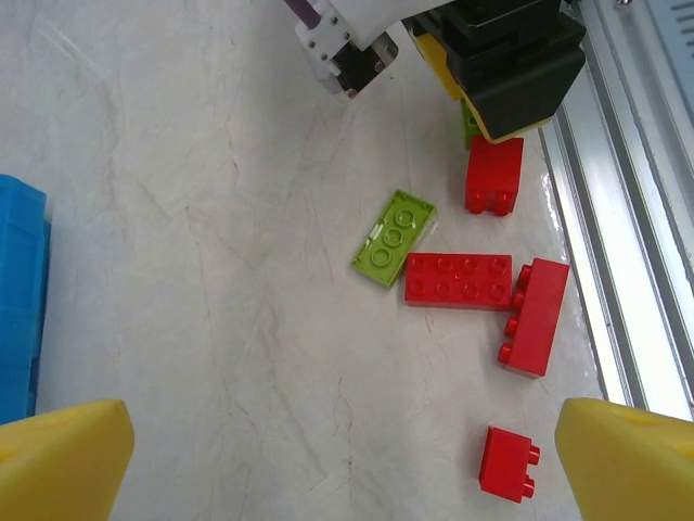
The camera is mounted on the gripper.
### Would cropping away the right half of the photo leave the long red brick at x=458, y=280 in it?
No.

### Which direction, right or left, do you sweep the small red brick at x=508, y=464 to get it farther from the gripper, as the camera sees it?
Right.

